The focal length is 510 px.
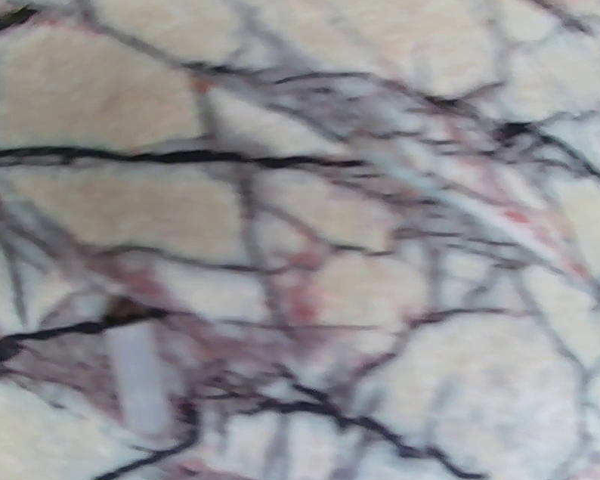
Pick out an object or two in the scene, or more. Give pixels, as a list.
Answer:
- small clear plastic cap (135, 377)

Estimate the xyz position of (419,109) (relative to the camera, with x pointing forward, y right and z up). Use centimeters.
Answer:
(20.3, 5.0, 5.4)

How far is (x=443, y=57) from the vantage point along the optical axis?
210 mm

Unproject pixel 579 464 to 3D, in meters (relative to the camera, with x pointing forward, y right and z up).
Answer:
(0.224, 0.158, -0.121)

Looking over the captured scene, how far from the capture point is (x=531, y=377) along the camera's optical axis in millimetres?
214

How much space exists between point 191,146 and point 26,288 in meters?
0.076

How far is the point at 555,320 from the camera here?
220 mm

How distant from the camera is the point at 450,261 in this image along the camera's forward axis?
0.202m

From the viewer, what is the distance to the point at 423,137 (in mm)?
202

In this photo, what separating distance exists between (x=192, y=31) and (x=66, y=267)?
0.321ft

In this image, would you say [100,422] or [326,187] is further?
[326,187]

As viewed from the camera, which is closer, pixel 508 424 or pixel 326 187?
pixel 326 187

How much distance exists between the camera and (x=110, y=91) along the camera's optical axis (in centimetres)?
16.5

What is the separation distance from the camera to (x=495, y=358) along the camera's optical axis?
20.7cm

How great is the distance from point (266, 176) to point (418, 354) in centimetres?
9.2

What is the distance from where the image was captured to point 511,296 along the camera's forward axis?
21.1 centimetres
